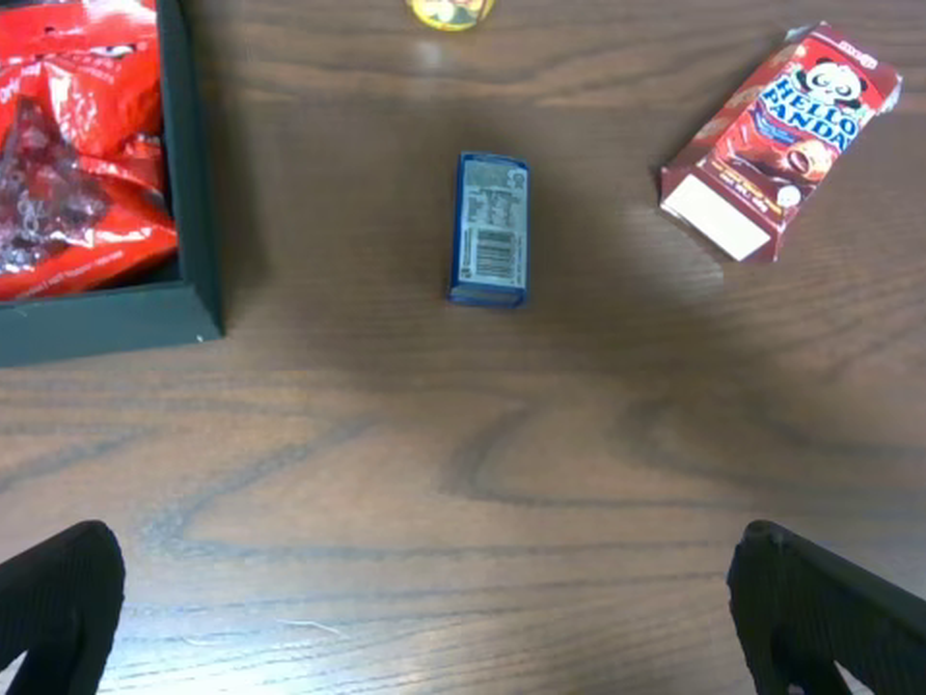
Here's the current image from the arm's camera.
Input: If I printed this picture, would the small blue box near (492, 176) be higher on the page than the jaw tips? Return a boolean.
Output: True.
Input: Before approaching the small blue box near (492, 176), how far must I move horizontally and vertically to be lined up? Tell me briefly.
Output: 0.034 m right and 0.015 m up.
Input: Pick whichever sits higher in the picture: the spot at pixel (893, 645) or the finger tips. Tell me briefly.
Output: In the picture, the finger tips appear higher than the spot at pixel (893, 645).
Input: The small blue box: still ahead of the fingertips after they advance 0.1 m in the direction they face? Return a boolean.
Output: True
